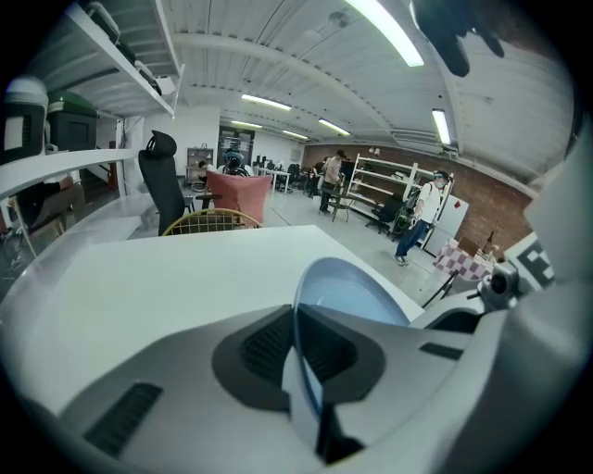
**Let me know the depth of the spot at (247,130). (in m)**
4.829 m

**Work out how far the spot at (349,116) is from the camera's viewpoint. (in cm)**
300.2 cm

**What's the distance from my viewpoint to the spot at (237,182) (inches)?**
44.5 in

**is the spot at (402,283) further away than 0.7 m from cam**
yes

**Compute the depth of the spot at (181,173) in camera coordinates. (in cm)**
339.4 cm

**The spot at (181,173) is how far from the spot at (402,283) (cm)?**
593.7 cm

